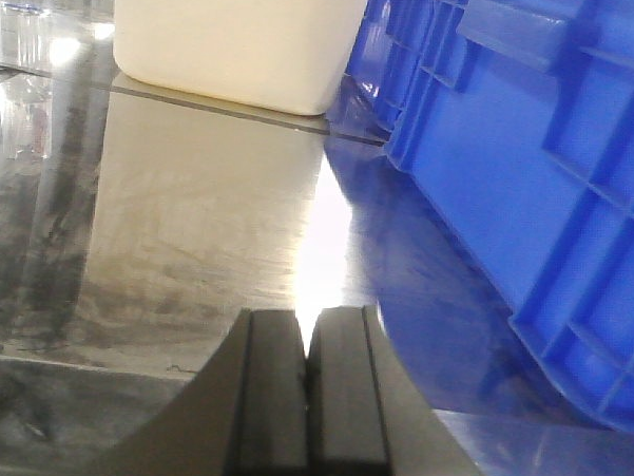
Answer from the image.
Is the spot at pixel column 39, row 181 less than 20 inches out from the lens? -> Yep
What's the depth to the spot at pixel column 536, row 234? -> 272 millimetres
